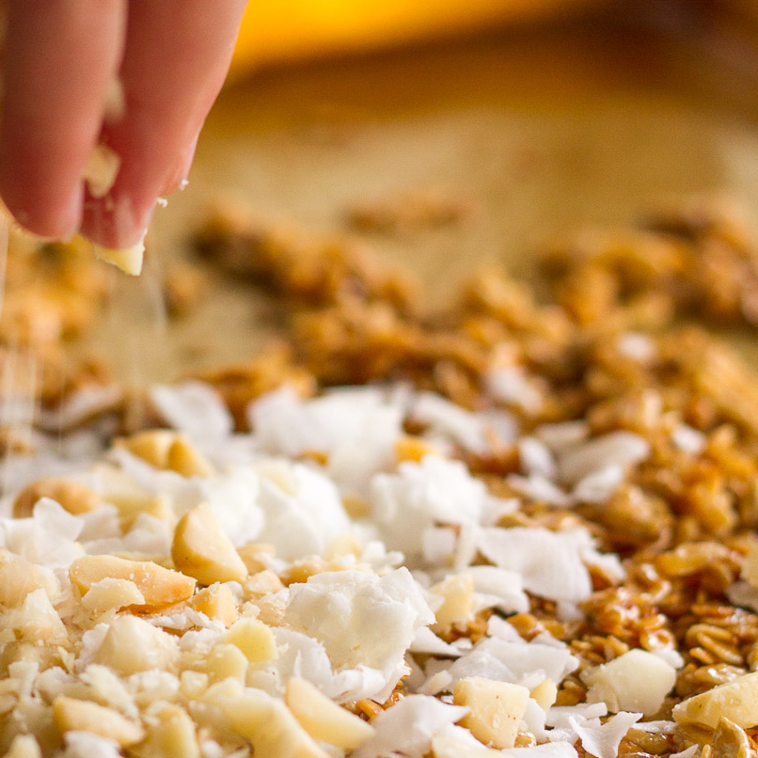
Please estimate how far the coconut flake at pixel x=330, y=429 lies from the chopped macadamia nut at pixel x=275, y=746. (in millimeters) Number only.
83
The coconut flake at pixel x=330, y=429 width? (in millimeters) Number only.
11
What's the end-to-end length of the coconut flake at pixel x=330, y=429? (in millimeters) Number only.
19
